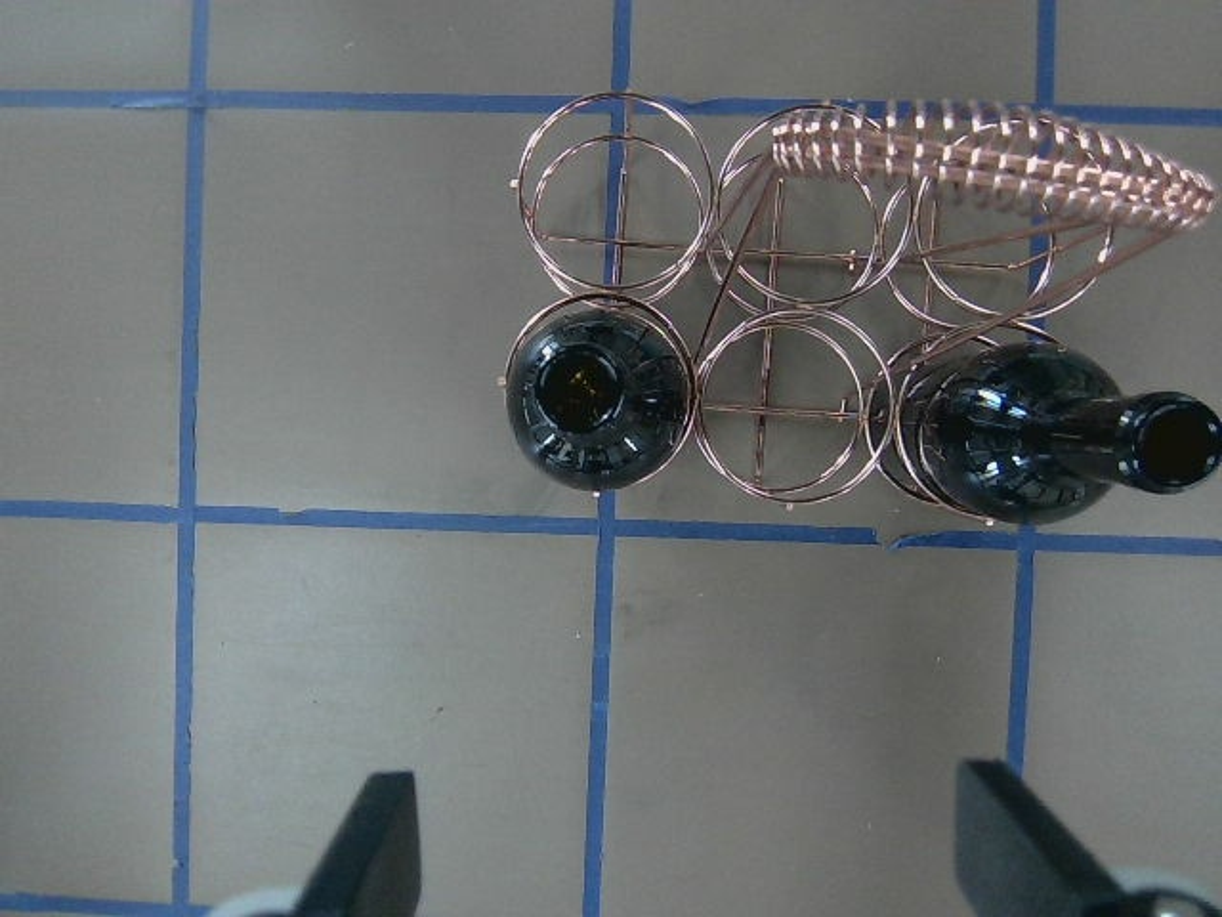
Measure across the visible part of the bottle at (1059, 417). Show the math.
Real size ~ 6.5 cm
Endpoints: (1059, 346), (1059, 518)
Size in pixels = 518 - 346 = 172 px
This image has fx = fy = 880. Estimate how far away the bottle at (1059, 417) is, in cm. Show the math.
Distance from the camera = focal length * real size / size in pixels = 880 * 6.5 / 172 = 33.3 cm
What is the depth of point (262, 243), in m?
0.507
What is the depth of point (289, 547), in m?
0.513
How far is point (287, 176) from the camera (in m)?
0.505
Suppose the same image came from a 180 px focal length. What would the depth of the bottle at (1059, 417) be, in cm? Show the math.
Distance from the camera = focal length * real size / size in pixels = 180 * 6.5 / 172 = 6.8 cm
